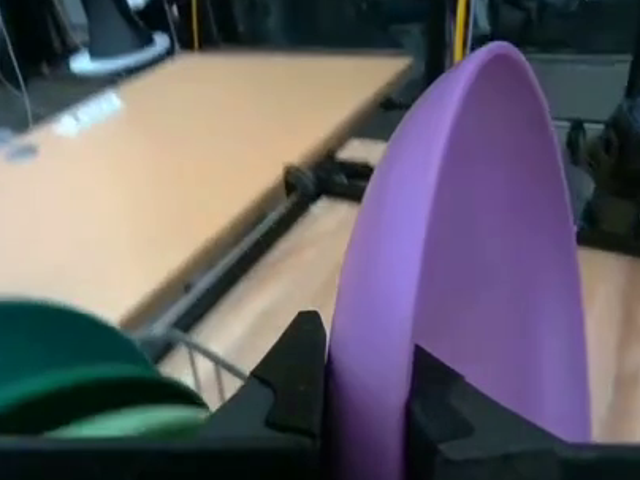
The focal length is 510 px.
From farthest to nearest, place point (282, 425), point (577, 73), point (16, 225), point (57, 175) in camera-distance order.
point (577, 73)
point (57, 175)
point (16, 225)
point (282, 425)

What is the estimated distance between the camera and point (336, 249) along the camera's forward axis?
2.110ft

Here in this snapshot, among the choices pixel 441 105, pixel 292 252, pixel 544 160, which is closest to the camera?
pixel 441 105

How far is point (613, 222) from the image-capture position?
1.875 ft

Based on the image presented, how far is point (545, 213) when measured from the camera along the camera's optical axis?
19.4 cm

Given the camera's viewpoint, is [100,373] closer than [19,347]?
Yes

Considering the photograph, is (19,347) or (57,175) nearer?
(19,347)

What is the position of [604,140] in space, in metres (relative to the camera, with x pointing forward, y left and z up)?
(0.546, -0.288, 0.101)

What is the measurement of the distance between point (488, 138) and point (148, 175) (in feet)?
2.686

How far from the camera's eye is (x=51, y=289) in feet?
2.132

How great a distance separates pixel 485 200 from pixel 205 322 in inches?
17.43

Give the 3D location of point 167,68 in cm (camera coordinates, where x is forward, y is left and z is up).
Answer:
(144.5, 44.1, 49.2)

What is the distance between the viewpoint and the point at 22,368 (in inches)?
9.02

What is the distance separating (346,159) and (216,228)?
231 millimetres

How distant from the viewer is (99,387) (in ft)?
0.655

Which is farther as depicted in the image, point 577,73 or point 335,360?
point 577,73

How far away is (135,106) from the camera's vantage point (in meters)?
1.206

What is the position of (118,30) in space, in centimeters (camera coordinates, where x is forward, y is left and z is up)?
(191.6, 77.9, 80.6)

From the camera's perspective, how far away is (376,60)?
1.230 metres

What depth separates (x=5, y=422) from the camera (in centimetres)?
17.5

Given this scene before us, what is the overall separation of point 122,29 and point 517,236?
2.081m

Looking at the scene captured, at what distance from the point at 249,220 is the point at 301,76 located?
1.901ft

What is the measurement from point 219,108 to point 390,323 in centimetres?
111.5
